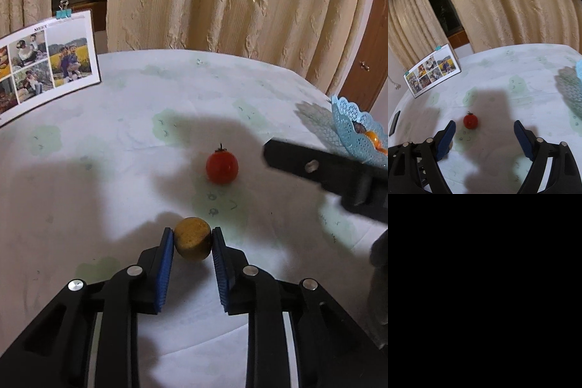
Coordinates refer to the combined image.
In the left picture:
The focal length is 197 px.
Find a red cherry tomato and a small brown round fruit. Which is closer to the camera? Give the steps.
Red cherry tomato: pixel (222, 167), depth: about 16.2 cm
Small brown round fruit: pixel (193, 242), depth: about 11.4 cm
Comparison: 11.4 < 16.2
Answer: small brown round fruit
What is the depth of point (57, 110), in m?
0.222
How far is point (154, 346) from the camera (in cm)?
8.8
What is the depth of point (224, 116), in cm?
25.1
